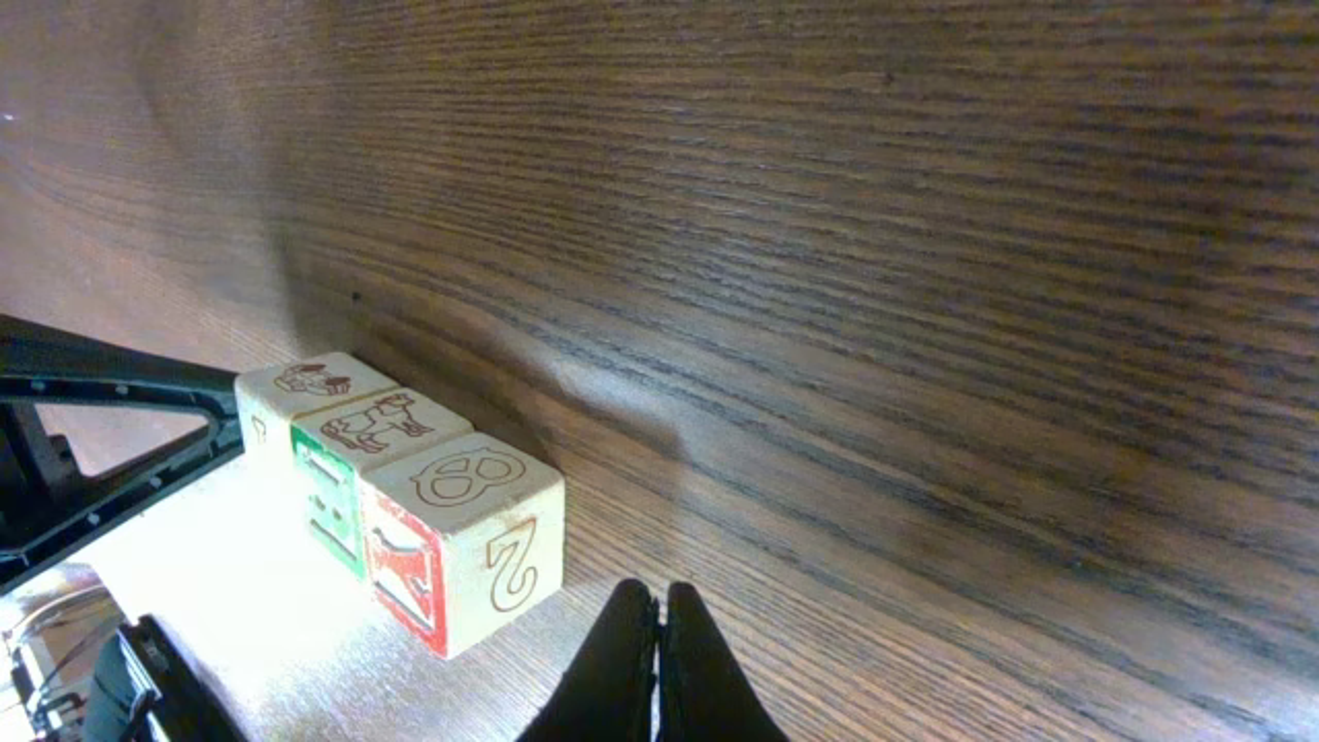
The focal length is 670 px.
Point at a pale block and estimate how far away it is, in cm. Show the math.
Position in the image: (464, 501)
Edge pixels: (372, 576), (562, 510)
Span in the image = √((562 - 372)² + (576 - 510)²) = 201 px
Real span ≈ 4.2 cm
Distance from the camera = focal length · real span / span in the image = 670 · 4.2 / 201 = 14.0 cm
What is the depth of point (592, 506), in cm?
13.9
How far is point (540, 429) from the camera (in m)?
0.14
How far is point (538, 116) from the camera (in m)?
0.12
